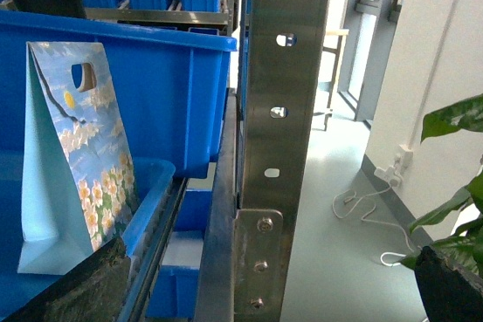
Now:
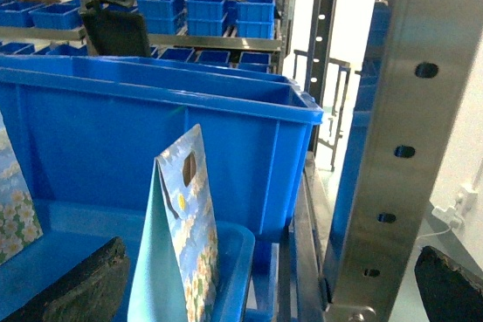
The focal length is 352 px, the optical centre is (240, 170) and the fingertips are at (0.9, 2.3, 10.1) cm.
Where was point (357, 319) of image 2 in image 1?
[266, 224]
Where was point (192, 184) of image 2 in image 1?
[89, 94]
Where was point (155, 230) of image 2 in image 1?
[40, 127]
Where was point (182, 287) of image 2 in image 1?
[75, 186]
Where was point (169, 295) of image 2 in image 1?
[68, 203]
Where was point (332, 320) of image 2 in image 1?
[242, 226]
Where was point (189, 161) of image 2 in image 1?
[83, 70]
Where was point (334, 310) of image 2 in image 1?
[244, 215]
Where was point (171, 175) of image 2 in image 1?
[51, 66]
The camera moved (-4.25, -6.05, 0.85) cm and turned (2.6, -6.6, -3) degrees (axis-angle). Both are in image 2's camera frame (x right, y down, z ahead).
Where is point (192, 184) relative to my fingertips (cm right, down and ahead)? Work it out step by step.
Match in image 1: (89, 94)
Lens distortion: small
Without the rotation = (89, 94) rotated by (-2.6, 6.6, 3) degrees = (140, 107)
Parallax in y = 107 - 184 = -77 px
Pixels from centre = 107 - 170 = -63 px
Depth = (focal length * move down - pixels from centre * move ahead) / parallax = (352 * (-6.05) - (-63) * 0.85) / (-77) = (-2129.6 - (-53.55)) / (-77) = -2076.05 / (-77) = 27.0 cm
Right of the camera = (x - centre x) * depth / focal length = (192 - 240) * 27.0 / 352 = -3.7 cm
Down from the camera = (y - centre y) * depth / focal length = (184 - 170) * 27.0 / 352 = 1.1 cm
From the fingertips = (right, down, depth) - fingertips = (-3.7, 1.1, 27.0) - (0.9, 2.3, 10.1) = (-4.6, -1.2, 16.9) cm
Would the fingertips close on that exact spot? no
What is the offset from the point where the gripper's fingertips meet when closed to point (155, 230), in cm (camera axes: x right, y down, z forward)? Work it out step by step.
Match in image 1: (40, 127)
Lens distortion: small
Without the rotation = (40, 127) rotated by (-2.6, 6.6, 3) degrees = (93, 136)
Parallax in y = 136 - 230 = -94 px
Pixels from centre = 136 - 170 = -34 px
Depth = (focal length * move down - pixels from centre * move ahead) / parallax = (352 * (-6.05) - (-34) * 0.85) / (-94) = (-2129.6 - (-28.9)) / (-94) = -2100.7 / (-94) = 22.3 cm
Right of the camera: about -5.5 cm
Down from the camera: about 3.9 cm
From the fingertips = (right, down, depth) - fingertips = (-5.5, 3.9, 22.3) - (0.9, 2.3, 10.1) = (-6.4, 1.6, 12.2) cm
Would the fingertips close on that exact spot? no
